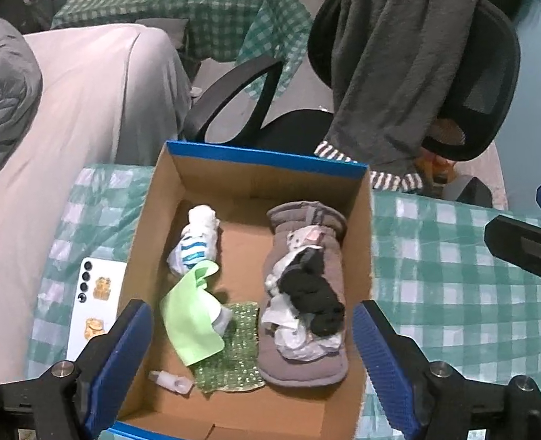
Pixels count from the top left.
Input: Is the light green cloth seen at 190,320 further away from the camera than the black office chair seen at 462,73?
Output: No.
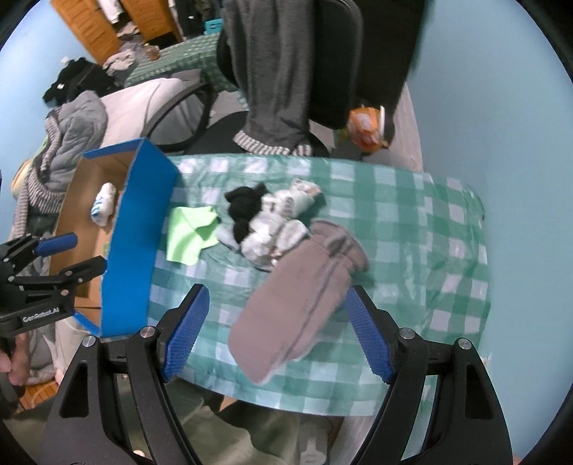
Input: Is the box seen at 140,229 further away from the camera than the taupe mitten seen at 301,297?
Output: Yes.
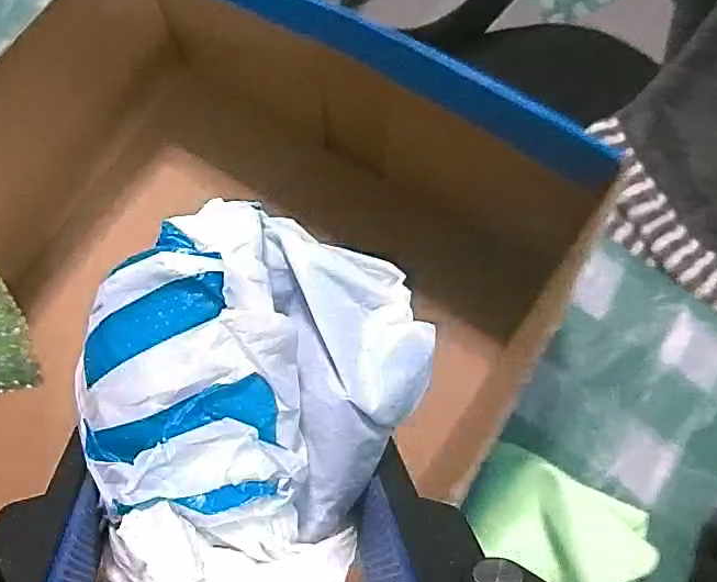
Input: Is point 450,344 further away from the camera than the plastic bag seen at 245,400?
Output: Yes.
